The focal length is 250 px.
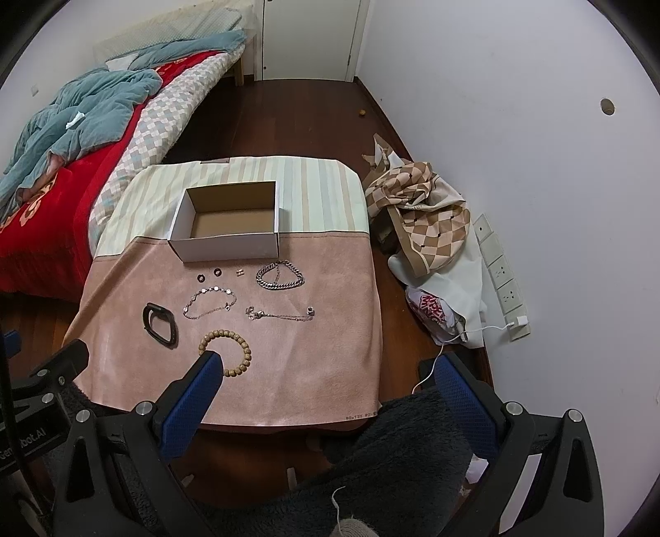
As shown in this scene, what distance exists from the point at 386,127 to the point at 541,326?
4.845ft

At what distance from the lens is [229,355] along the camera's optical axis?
0.344 m

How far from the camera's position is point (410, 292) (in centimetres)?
83.8

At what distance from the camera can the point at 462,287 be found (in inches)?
29.27

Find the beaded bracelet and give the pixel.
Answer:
[226,352]

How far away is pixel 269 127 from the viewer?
1351mm

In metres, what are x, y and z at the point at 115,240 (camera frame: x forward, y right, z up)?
(0.394, -0.452, 0.085)

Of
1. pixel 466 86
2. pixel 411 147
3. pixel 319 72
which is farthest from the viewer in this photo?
pixel 319 72

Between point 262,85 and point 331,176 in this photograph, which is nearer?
point 331,176

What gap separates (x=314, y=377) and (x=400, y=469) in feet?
0.581

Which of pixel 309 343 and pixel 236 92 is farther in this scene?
pixel 236 92

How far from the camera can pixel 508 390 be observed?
63.6cm

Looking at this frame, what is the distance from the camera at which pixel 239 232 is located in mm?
440

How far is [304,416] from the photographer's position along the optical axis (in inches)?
12.55

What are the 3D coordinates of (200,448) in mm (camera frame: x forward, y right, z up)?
(588, -398, -522)

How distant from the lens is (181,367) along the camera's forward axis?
32.3 centimetres

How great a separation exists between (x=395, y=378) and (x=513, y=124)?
921 millimetres

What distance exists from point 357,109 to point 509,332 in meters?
1.761
